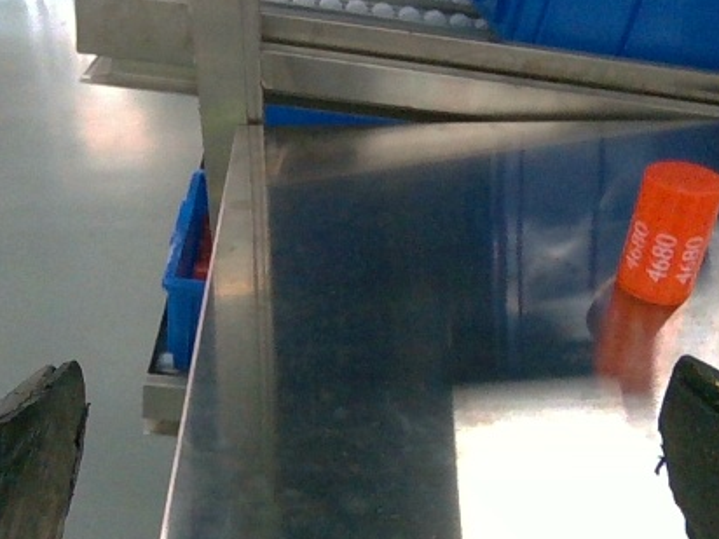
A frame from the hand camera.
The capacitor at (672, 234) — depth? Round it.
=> Approximately 43 centimetres.
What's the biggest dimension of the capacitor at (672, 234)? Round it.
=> Approximately 9 centimetres.
